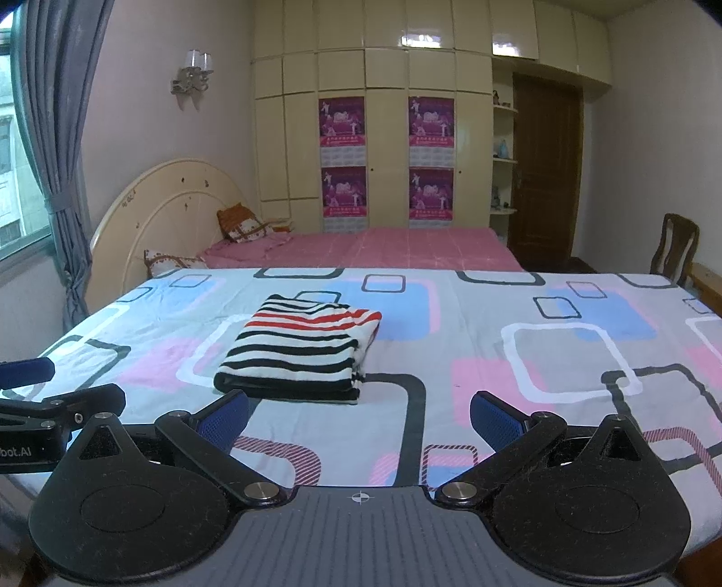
Give me the direct distance from pixel <397, 432> to pixel <525, 117>. I need it in m. Leave out the unit. 3.33
Of the two, pixel <525, 117> and pixel <397, 432>, which one is farther back? pixel <525, 117>
Work out which of pixel <570, 314> and pixel <490, 215> is closer to the camera. pixel <570, 314>
Compute the depth of pixel <319, 104> in camera coordinates. I need it in m. Leave out the unit. 2.38
In terms of distance from the camera, does pixel <362, 349> exceed pixel <299, 123>? (yes/no) No.
Measure how far pixel <570, 314> and pixel <490, 215> are from each other. I need it in m. Leave out the unit. 2.57
How much distance lies between pixel <362, 349> and pixel <299, 123>, point to point? I need it in m. Leave out the unit. 2.56
